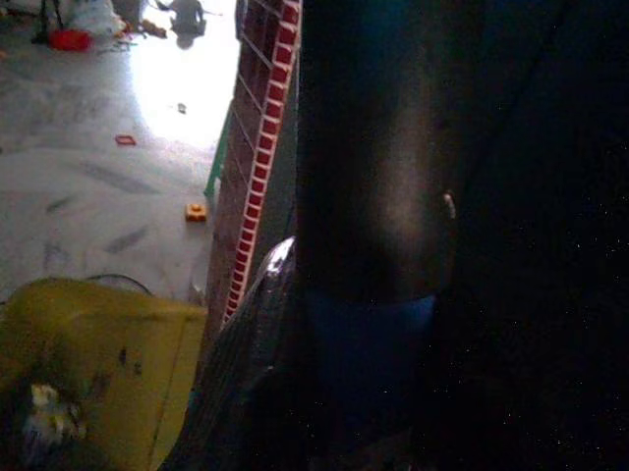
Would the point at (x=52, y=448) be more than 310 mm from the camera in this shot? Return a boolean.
True
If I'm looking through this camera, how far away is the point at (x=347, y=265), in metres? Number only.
0.059
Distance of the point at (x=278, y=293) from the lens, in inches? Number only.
2.5
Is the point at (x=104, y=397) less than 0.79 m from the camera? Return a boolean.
True
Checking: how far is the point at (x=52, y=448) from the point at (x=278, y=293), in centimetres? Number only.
61.4
